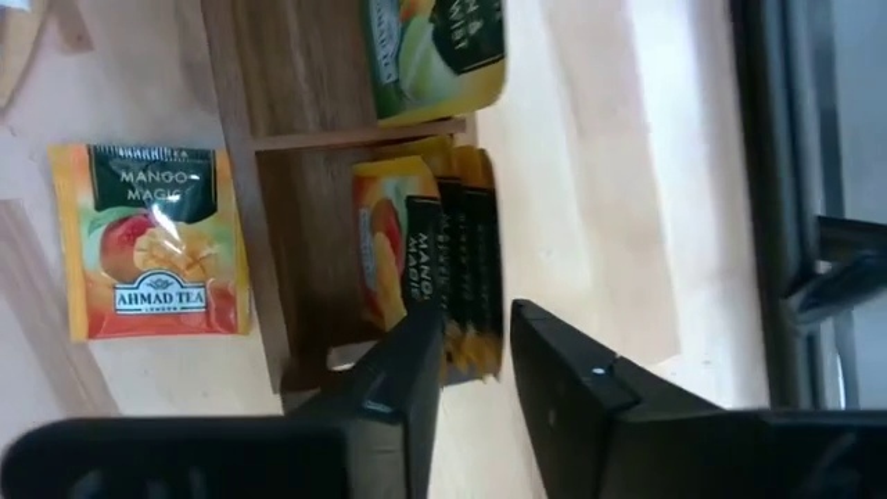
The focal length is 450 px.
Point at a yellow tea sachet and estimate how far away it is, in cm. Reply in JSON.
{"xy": [155, 255], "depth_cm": 17.6}
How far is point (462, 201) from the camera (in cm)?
12.1
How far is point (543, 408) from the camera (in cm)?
8.5
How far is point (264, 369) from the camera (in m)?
0.196
